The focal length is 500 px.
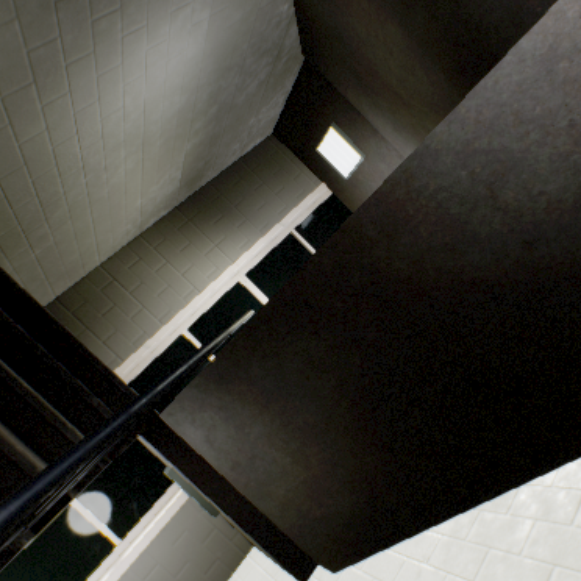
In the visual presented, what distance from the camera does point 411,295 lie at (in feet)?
7.07

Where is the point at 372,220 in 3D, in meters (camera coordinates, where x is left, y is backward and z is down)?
(-0.36, -2.08, -0.30)

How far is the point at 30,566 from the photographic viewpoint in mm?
4666

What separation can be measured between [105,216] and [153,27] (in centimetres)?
198

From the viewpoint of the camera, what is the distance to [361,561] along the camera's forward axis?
309 centimetres

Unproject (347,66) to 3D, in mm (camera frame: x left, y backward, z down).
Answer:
(-482, -3988, -1844)

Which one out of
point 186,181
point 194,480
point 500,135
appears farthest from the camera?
point 186,181

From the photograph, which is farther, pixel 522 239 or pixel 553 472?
pixel 553 472

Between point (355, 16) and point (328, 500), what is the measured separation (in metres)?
2.96

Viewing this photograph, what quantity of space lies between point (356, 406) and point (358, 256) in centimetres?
84

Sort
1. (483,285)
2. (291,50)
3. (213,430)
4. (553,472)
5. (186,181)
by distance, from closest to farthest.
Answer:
(483,285) < (553,472) < (213,430) < (291,50) < (186,181)

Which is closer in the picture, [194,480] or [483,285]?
[483,285]

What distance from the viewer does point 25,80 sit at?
243 centimetres

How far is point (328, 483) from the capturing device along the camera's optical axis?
2.91m

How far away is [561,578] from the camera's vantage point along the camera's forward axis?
1791 millimetres

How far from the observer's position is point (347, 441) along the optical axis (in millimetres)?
2703

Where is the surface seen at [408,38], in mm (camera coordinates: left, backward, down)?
(-670, -2681, -1420)

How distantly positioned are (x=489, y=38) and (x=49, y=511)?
2758 mm

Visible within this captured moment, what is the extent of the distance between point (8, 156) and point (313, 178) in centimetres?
396

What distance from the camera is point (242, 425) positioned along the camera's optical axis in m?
3.00

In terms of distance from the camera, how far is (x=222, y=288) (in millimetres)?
5741

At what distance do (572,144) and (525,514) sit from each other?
163 cm

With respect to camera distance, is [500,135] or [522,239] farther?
[522,239]
